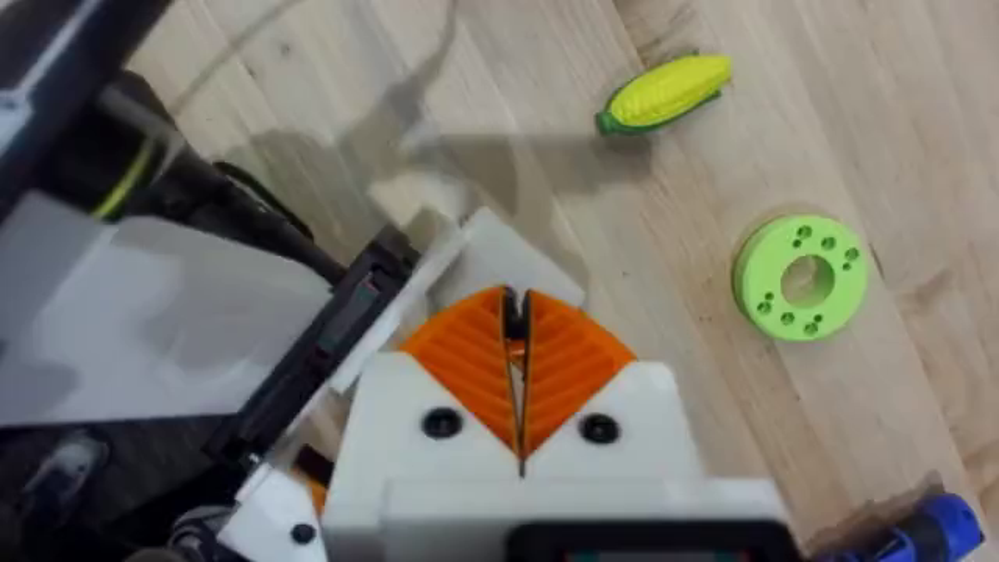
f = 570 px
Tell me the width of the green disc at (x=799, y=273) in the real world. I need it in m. 0.089 meters
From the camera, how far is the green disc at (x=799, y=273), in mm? 407 millimeters
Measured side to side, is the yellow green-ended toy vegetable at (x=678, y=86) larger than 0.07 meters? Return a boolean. false
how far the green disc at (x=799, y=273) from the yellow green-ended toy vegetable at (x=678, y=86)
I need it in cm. 16.5 centimeters
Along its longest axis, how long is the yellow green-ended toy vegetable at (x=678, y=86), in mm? 92 millimeters
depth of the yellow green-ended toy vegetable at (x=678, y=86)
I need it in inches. 13.9 inches
